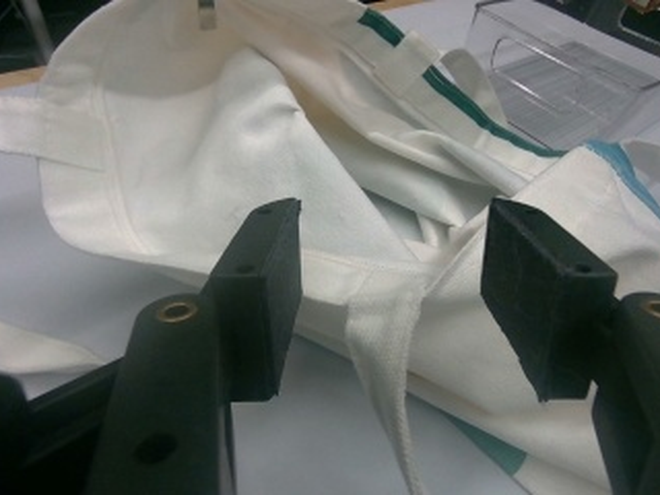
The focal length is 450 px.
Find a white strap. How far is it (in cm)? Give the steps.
Location: (23, 126)
Endpoints: (12, 151), (22, 98)
Apparent size = sqrt((22 - 12)^2 + (151 - 98)^2) = 54 px
True size ≈ 2.2 cm
Distance = focal length * true size / apparent size = 450 * 2.2 / 54 = 18.3 cm
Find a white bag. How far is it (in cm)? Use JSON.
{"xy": [190, 122], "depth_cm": 23.7}
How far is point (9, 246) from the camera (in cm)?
24.3
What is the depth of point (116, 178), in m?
0.208
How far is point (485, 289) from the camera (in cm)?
10.9
